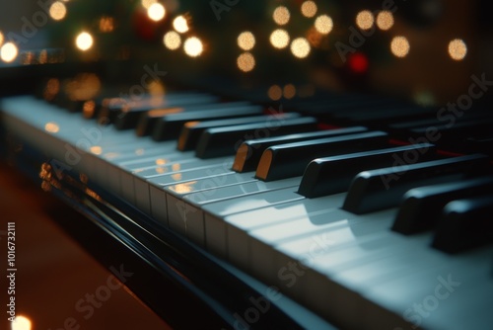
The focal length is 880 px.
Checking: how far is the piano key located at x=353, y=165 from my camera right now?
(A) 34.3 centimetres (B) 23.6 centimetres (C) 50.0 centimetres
C
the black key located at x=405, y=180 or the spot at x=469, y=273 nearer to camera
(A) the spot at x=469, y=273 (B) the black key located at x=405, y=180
A
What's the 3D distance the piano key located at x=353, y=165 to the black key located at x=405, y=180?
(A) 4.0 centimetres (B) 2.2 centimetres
A
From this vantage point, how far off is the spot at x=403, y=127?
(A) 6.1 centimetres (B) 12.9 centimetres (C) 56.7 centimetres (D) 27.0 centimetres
C
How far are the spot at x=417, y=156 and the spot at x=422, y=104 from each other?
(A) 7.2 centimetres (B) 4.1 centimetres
B
